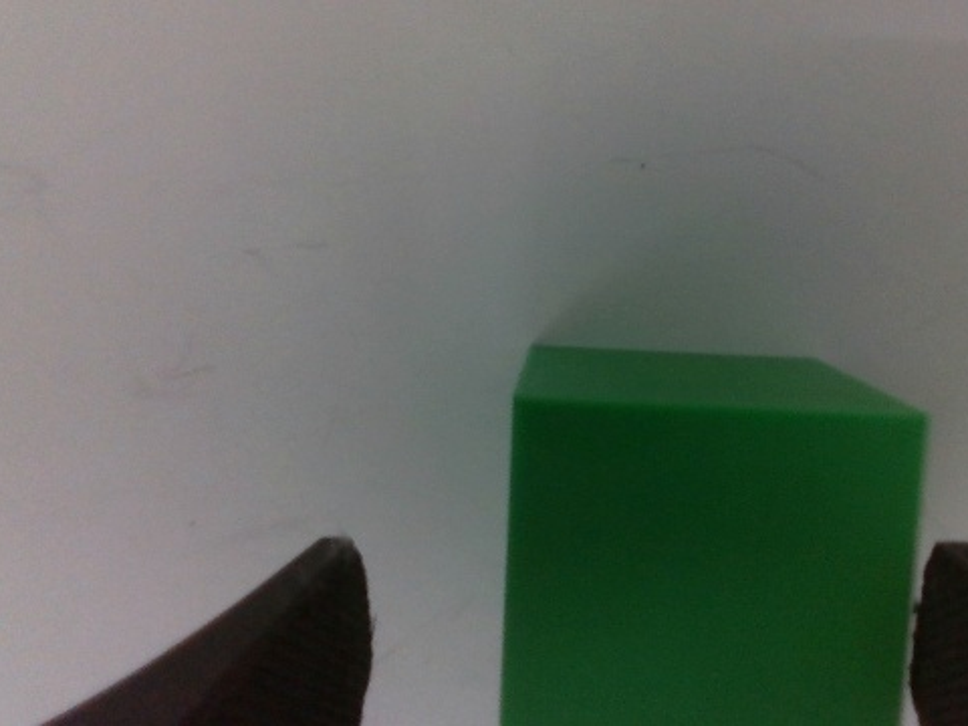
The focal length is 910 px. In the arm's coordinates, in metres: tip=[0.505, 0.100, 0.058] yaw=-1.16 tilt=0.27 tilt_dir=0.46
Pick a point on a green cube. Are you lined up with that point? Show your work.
Green cube: pixel (714, 535)
Going straight down, the gripper lands at: (644, 603)
Gap right in the picture ≈ 0.009 m
Gap up in the picture ≈ 0.010 m
Picture right, in the arm's axes = (cos(yaw), sin(yaw)) = (cos(-1.16), sin(-1.16)) = (0.399, -0.917)
Picture up, in the arm's axes = (-sin(yaw), cos(yaw)) = (0.917, 0.399)
Move = gap right · picture right + gap up · picture up = 0.009 · (0.399, -0.917) + 0.010 · (0.917, 0.399) = (0.013, -0.004) m
Goal = tip + move = (0.505, 0.100) + (0.013, -0.004) = (0.518, 0.096) m
Distance to move = √(0.013² + (-0.004)²) = 0.014 m
Lined up (within 0.02 m)? 0.014 < 0.02, so yes
